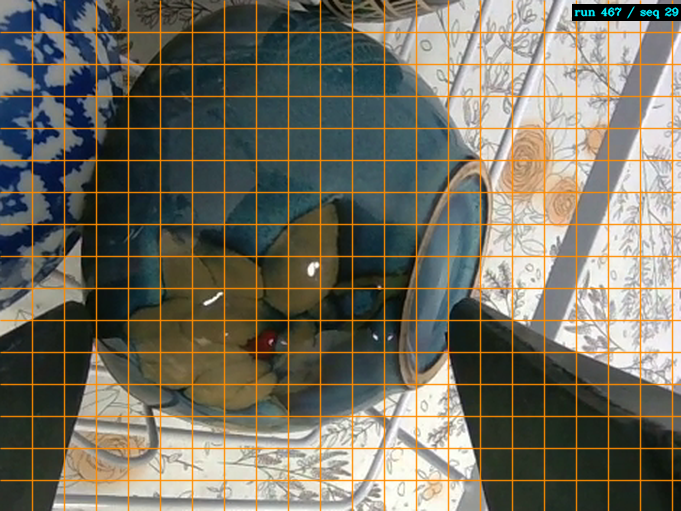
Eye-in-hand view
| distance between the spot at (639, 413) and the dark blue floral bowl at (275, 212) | 73mm |
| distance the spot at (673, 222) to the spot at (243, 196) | 369mm |
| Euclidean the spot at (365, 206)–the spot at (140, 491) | 194mm |
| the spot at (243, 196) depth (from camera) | 127mm |
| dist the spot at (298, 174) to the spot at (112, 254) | 45mm |
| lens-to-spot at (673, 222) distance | 417mm |
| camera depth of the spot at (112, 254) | 133mm |
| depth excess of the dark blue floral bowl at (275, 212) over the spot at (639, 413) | 45mm |
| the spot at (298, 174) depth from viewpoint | 129mm |
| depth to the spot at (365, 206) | 132mm |
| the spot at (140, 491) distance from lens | 263mm |
